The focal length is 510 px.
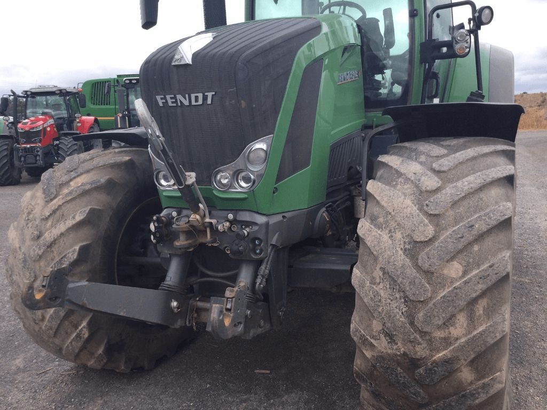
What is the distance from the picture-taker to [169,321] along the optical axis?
249 cm

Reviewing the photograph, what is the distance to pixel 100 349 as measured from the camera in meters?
2.83

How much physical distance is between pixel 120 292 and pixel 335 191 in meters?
1.39

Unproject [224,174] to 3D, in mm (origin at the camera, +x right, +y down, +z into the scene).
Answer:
(-240, -147, 2459)

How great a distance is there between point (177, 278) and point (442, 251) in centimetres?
133

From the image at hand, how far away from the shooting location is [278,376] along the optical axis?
2.99 m

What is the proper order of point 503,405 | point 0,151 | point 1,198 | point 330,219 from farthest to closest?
point 0,151
point 1,198
point 330,219
point 503,405

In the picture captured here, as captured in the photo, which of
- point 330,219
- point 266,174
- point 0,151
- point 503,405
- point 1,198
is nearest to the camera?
point 503,405

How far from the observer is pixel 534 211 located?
7527 mm

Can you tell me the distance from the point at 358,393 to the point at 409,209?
1.22 meters

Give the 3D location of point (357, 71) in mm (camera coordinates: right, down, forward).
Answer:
(525, -835, 3160)

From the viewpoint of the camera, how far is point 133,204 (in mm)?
3062

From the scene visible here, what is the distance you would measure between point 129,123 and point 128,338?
1343cm

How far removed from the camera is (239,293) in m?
2.26

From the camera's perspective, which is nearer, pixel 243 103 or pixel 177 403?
pixel 243 103

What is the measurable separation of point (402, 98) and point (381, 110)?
0.59 feet

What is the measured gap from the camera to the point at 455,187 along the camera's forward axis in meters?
2.11

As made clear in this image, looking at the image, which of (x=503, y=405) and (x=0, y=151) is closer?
(x=503, y=405)

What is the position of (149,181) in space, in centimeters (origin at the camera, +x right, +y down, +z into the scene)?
(-78, -15, 319)

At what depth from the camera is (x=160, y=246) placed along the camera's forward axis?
8.52ft

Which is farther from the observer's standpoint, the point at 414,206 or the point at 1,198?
the point at 1,198

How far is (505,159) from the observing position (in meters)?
2.37

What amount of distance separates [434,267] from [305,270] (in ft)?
2.89
